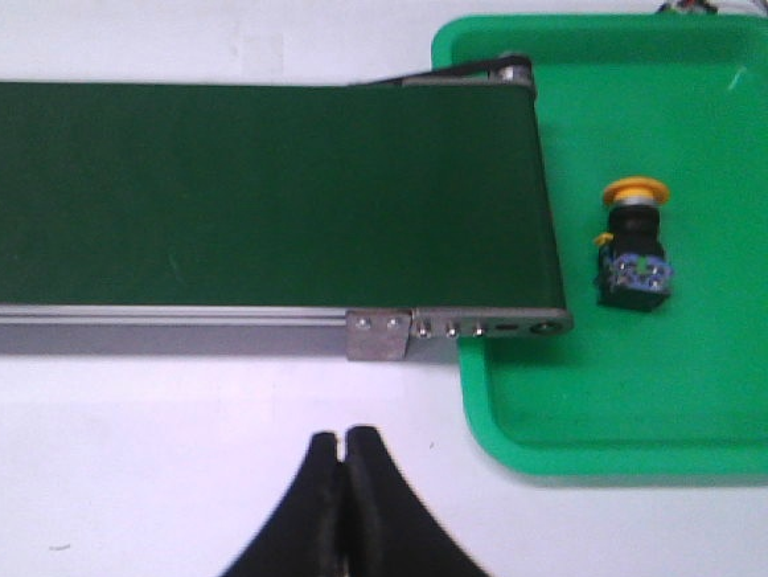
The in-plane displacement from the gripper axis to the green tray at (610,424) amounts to 14 centimeters right and 12 centimeters down.
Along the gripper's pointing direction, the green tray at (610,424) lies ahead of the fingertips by 22 centimeters.
